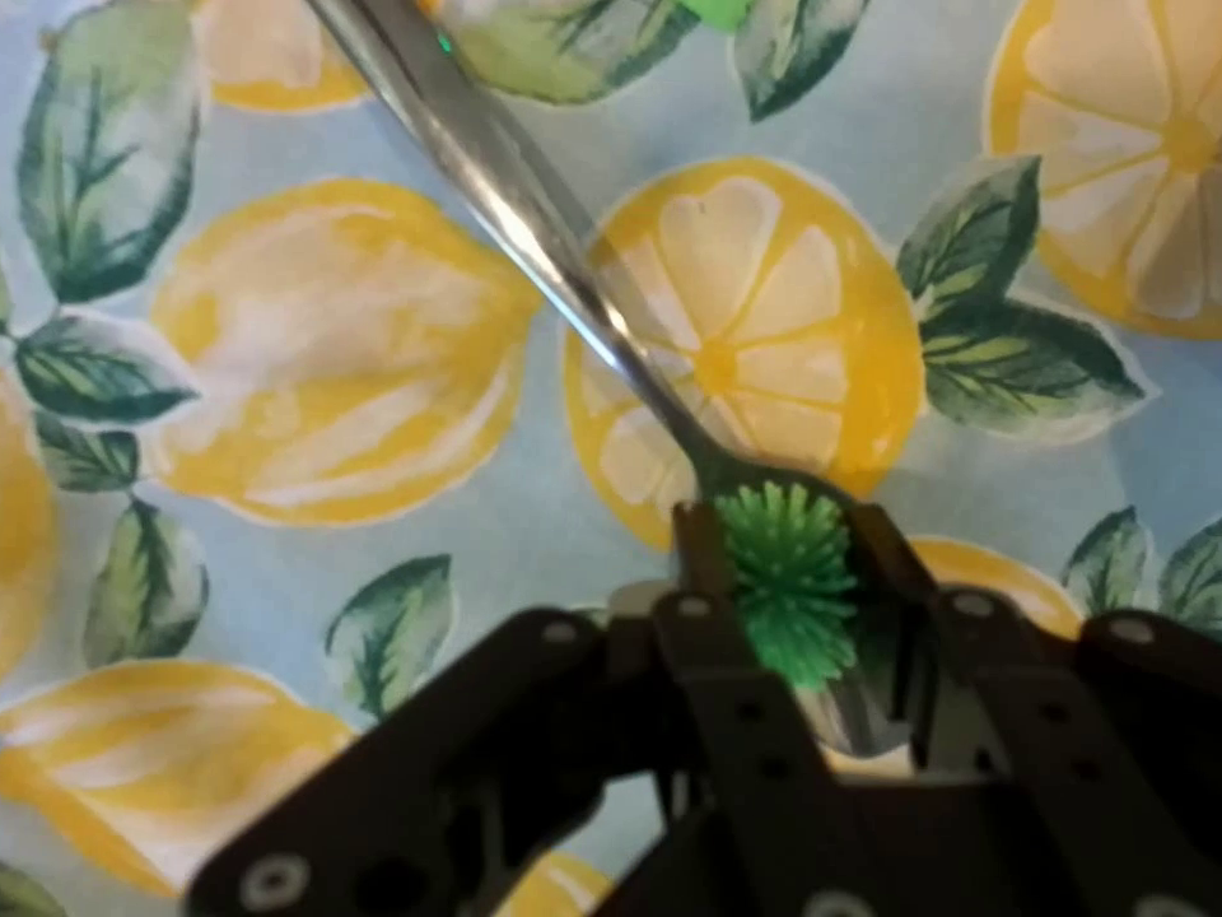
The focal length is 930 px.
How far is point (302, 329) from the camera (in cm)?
18.6
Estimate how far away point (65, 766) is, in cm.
18.9
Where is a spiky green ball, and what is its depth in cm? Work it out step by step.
Pixel: (784, 524)
Opposite edges: (773, 484), (817, 686)
Span in the image = √((817 − 773)² + (686 − 484)²) = 207 px
True span ≈ 3.7 cm
Distance from the camera = focal length × true span / span in the image = 930 × 3.7 / 207 = 16.6 cm
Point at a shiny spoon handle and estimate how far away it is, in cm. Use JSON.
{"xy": [400, 52], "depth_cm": 17.3}
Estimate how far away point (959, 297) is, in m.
0.184
